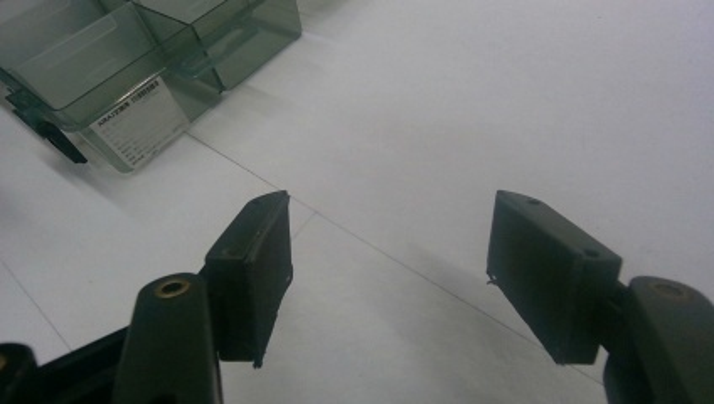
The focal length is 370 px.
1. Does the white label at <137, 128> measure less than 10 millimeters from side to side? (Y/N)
N
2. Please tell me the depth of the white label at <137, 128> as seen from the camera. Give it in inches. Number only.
6.3
